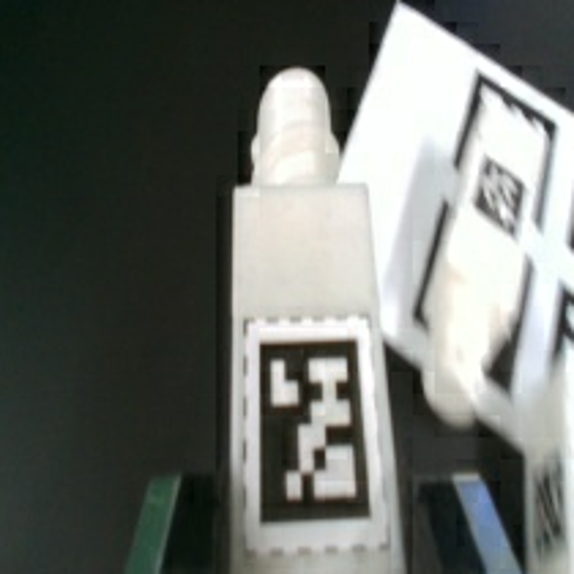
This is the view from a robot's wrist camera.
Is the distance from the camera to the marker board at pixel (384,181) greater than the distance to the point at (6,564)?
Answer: Yes.
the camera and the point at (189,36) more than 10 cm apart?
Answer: Yes.
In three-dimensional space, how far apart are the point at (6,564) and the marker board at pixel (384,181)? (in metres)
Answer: 0.189 m.
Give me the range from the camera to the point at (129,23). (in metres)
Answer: 0.249 m.
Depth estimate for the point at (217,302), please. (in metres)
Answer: 0.199 m.
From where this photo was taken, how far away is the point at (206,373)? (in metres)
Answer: 0.189 m.
